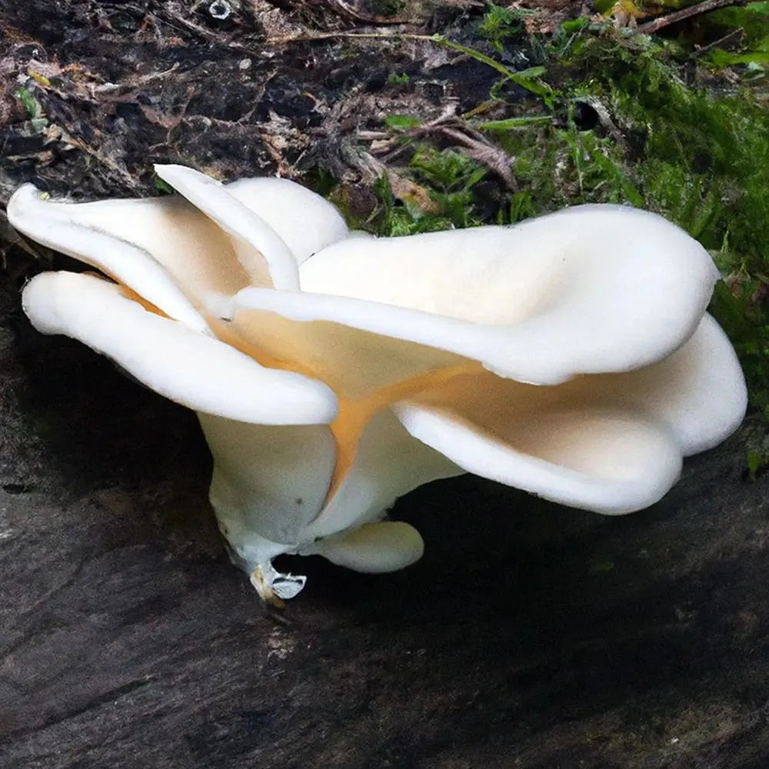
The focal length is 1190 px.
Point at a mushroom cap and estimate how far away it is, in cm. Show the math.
Location: (171, 353)
Opposite edges: (26, 288), (331, 420)
Size in pixels = √((331 − 26)² + (420 − 288)²) = 332 px
Real size ≈ 5.1 cm
Distance = focal length × real size ÷ size in pixels = 1190 × 5.1 ÷ 332 = 18.3 cm
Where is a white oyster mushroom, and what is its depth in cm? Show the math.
Location: (395, 354)
Opposite edges: (24, 305), (745, 397)
Size in pixels = √((745 − 24)² + (397 − 305)²) = 727 px
Real size ≈ 12.6 cm
Distance = focal length × real size ÷ size in pixels = 1190 × 12.6 ÷ 727 = 20.6 cm
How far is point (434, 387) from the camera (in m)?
0.209
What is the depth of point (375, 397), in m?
0.210
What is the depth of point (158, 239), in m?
0.221
